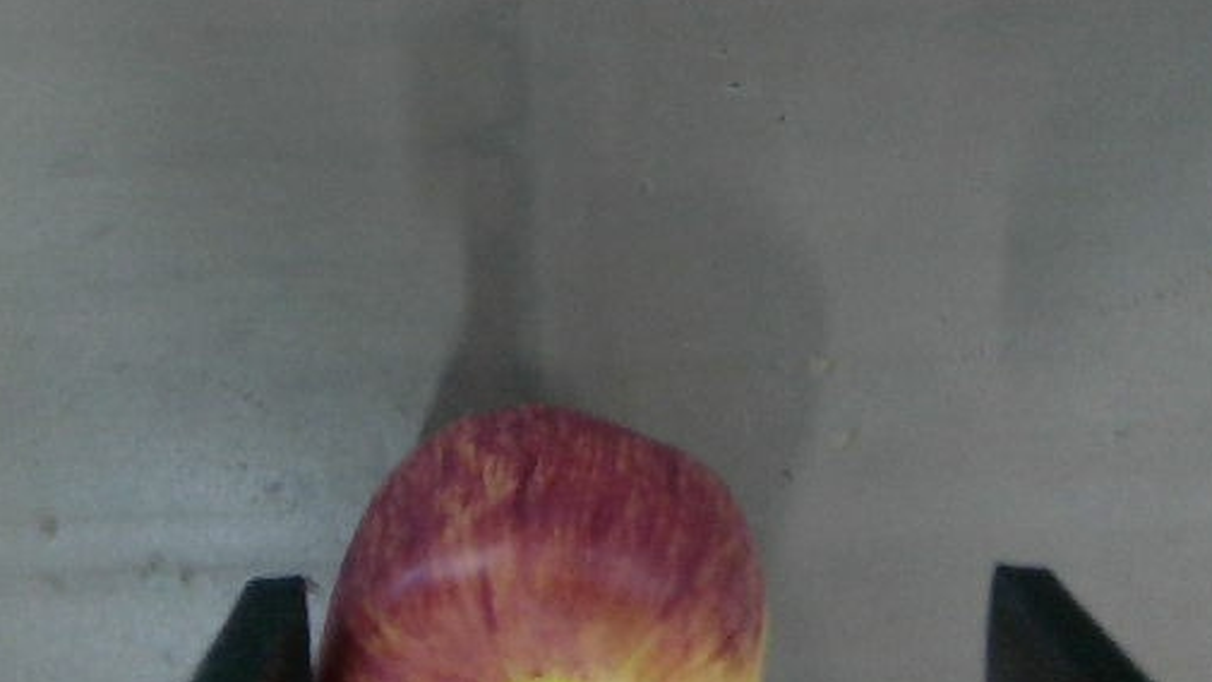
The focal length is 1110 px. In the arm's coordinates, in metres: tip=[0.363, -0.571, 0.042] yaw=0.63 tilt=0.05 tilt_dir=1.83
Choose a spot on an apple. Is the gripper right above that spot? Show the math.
Apple: at (543, 582)
Spot straight below the gripper: (642, 601)
Error right in the picture ≈ -0.014 m
Error up in the picture ≈ 0.011 m
Picture right, in the arm's axes = (cos(yaw), sin(yaw)) = (cos(0.63), sin(0.63)) = (0.808, 0.589)
Picture up, in the arm's axes = (-sin(yaw), cos(yaw)) = (-0.589, 0.808)
Move = error right · picture right + error up · picture up = -0.014 · (0.808, 0.589) + 0.011 · (-0.589, 0.808) = (-0.018, 0.001) m
Target = tip + move = (0.363, -0.571) + (-0.018, 0.001) = (0.345, -0.570) m
Distance to move = √((-0.018)² + 0.001²) = 0.018 m
Lined up (within 0.02 m)? 0.018 < 0.02, so yes
